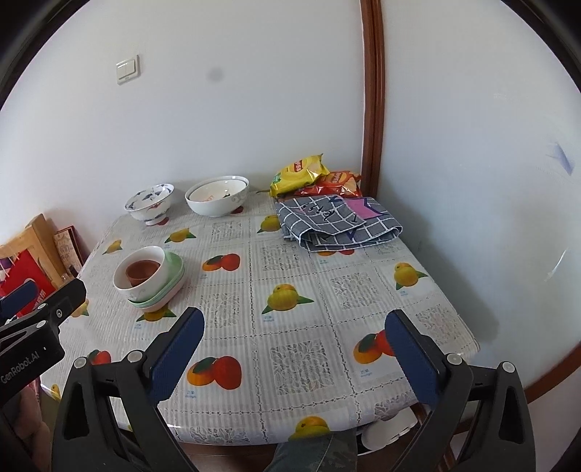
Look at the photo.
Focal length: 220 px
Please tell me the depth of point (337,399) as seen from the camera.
about 24.0 cm

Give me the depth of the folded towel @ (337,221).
about 51.7 cm

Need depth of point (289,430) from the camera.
about 20.9 cm

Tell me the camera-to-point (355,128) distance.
about 69.6 cm

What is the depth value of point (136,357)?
about 6.2 cm

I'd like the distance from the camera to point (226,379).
about 26.2 cm

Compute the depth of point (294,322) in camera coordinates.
about 34.0 cm

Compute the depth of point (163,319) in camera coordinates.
about 33.7 cm

